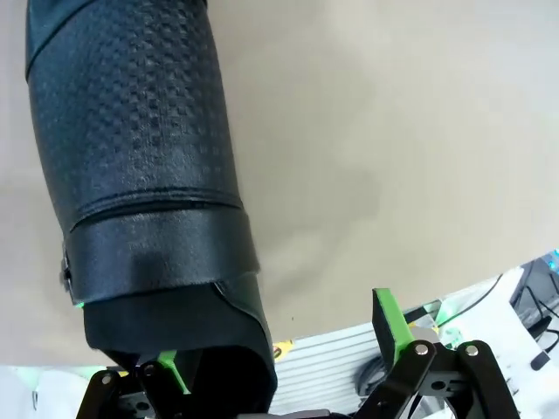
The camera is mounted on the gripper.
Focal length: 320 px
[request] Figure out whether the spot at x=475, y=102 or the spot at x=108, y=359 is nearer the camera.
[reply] spot at x=475, y=102
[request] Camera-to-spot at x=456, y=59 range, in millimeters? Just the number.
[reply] 156
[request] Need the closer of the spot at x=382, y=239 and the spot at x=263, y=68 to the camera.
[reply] spot at x=263, y=68
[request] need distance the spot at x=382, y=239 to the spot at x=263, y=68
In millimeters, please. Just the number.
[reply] 140
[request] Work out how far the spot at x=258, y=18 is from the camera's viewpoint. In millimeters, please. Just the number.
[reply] 128
